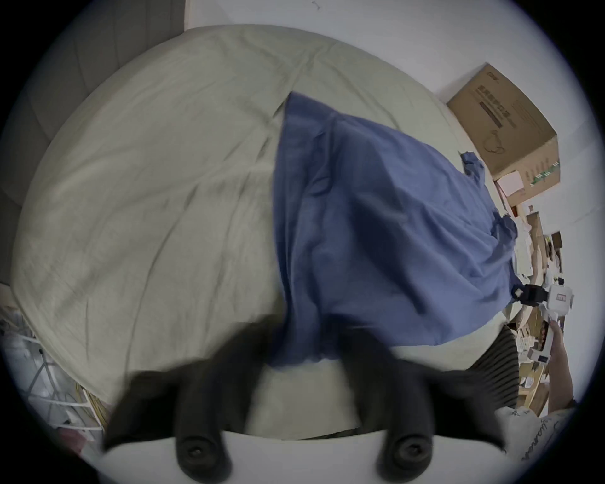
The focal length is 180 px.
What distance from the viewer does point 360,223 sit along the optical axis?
6.01 inches

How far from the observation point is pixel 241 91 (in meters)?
0.16

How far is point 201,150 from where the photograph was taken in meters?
0.13

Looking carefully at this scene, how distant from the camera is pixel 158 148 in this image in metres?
0.12

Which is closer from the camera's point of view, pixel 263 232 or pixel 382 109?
pixel 263 232

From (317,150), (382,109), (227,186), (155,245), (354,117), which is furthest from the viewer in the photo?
(382,109)

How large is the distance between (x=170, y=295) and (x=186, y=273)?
0.063 feet

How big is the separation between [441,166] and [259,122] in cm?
27.4

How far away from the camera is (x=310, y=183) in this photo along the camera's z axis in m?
0.15

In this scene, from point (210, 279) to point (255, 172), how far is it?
9.0 cm

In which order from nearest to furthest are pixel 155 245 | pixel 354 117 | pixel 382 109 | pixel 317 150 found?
pixel 155 245, pixel 317 150, pixel 354 117, pixel 382 109

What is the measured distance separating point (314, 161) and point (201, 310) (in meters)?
0.15

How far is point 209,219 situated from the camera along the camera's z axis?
116mm

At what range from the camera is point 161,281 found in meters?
0.09

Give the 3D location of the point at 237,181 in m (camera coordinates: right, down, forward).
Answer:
(-0.051, -0.048, 0.129)

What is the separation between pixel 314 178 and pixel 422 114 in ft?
1.45

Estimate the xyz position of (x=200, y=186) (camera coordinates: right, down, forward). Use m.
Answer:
(-0.078, -0.043, 0.119)

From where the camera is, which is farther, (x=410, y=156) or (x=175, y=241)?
(x=410, y=156)

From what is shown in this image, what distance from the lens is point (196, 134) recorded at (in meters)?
0.13

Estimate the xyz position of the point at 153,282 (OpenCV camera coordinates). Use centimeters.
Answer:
(-10.1, 2.7, 9.2)

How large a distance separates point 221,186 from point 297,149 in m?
0.08

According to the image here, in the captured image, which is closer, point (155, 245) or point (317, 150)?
point (155, 245)

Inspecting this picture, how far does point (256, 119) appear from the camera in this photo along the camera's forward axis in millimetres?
152
